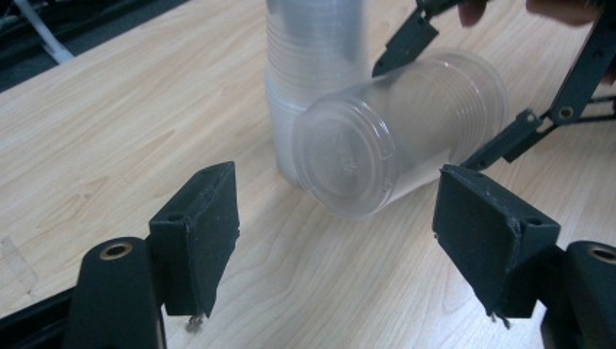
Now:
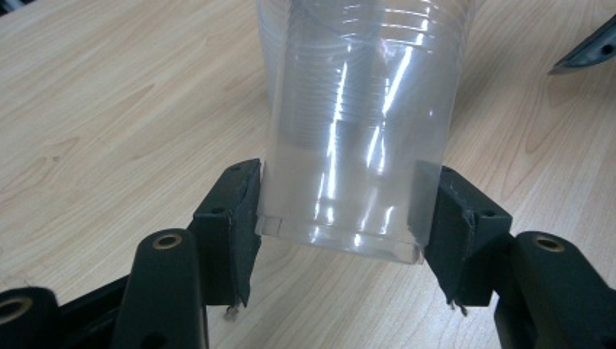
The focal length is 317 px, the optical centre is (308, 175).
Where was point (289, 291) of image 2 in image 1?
[287, 323]
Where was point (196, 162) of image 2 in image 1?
hidden
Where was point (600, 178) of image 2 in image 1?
[582, 222]
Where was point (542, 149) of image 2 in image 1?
[527, 193]
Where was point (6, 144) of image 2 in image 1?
[47, 182]
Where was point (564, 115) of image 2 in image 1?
[548, 161]
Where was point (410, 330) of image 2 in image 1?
out of view
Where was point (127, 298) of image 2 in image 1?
on the gripper
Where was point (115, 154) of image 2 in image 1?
[138, 193]
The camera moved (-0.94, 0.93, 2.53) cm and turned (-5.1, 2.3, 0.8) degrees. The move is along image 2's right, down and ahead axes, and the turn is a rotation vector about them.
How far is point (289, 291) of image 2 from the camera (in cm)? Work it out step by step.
Same point in image 1: (287, 323)
Lens distortion: small
Without the rotation = (287, 323) rotated by (5.1, -2.3, -0.8) degrees = (277, 291)
Shift in x = 277 - 289 = -12 px
Pixels from centre = 277 - 308 = -31 px
Depth = (focal length · move right - pixels from centre · move ahead) / shift = (317 · (-0.94) - (-31) · 2.53) / (-12) = (-297.98 - (-78.43)) / (-12) = -219.55 / (-12) = 18.3 cm
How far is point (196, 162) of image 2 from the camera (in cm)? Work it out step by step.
Same point in image 1: hidden, so can't triangulate
Depth by eye ≈ 23.2 cm
